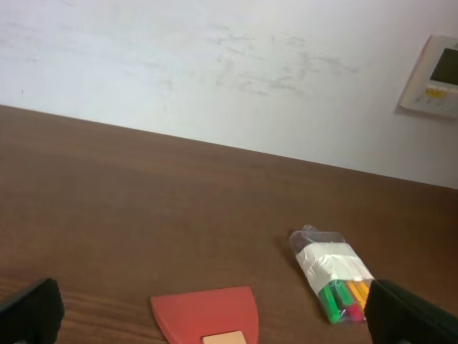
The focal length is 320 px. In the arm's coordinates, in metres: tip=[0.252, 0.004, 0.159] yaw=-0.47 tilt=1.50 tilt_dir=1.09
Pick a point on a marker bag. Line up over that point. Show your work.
Marker bag: pixel (333, 273)
Going straight down, the gripper lands: below the picture
Error right in the picture: about 0.149 m
Error up in the picture: about 0.169 m
Picture right, in the arm's axes = (cos(yaw), sin(yaw)) = (cos(-0.47), sin(-0.47)) = (0.892, -0.453)
Picture up, in the arm's axes = (-sin(yaw), cos(yaw)) = (0.453, 0.892)
Move = error right * picture right + error up * picture up = 0.149 * (0.892, -0.453) + 0.169 * (0.453, 0.892) = (0.209, 0.083) m
Target = tip + move = (0.252, 0.004) + (0.209, 0.083) = (0.461, 0.087) m
Distance to move = sqrt(0.209^2 + 0.083^2) = 0.225 m
Already lined up (within 0.02 m)? 0.225 >= 0.02, so no
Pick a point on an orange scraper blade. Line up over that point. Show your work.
Orange scraper blade: pixel (207, 321)
Going straight down, the gripper lands: below the picture
Error right in the picture: about 0.027 m
Error up in the picture: about 0.116 m
Picture right, in the arm's axes = (cos(yaw), sin(yaw)) = (cos(-0.47), sin(-0.47)) = (0.892, -0.453)
Picture up, in the arm's axes = (-sin(yaw), cos(yaw)) = (0.453, 0.892)
Move = error right * picture right + error up * picture up = 0.027 * (0.892, -0.453) + 0.116 * (0.453, 0.892) = (0.077, 0.091) m
Target = tip + move = (0.252, 0.004) + (0.077, 0.091) = (0.329, 0.095) m
Distance to move = sqrt(0.077^2 + 0.091^2) = 0.119 m
Already lined up (within 0.02 m)? 0.119 >= 0.02, so no
